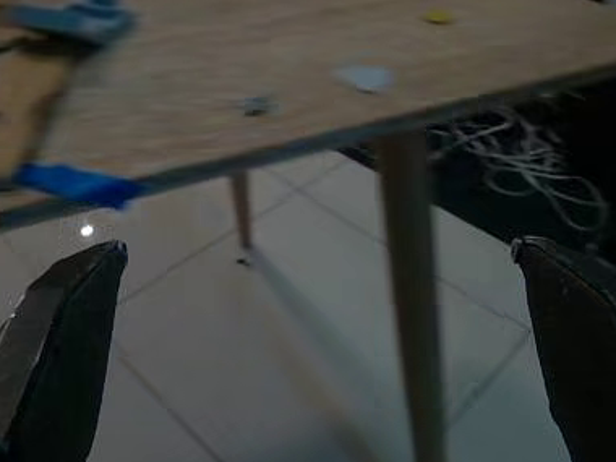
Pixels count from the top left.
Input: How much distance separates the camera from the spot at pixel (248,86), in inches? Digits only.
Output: 15.5
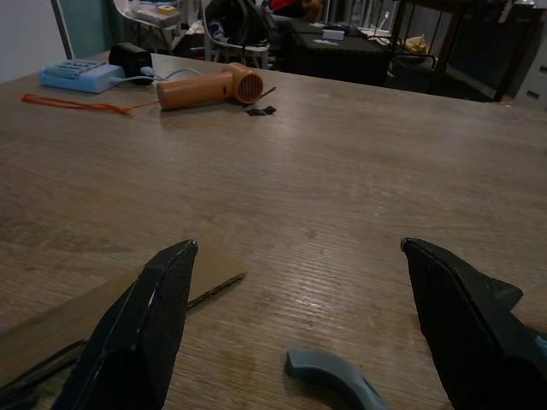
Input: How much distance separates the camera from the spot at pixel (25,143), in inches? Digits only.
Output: 12.4
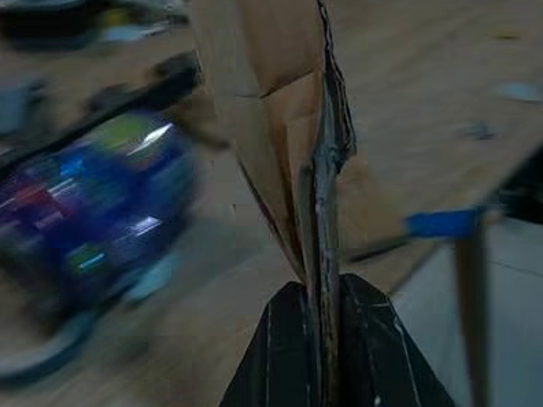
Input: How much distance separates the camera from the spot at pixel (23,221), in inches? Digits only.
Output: 10.1
